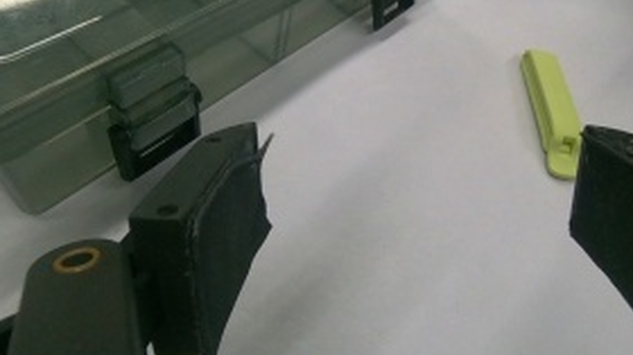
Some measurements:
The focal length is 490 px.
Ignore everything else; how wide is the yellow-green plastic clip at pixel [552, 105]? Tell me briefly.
1.7 cm

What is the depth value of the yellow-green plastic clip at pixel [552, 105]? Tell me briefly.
About 20.2 cm.

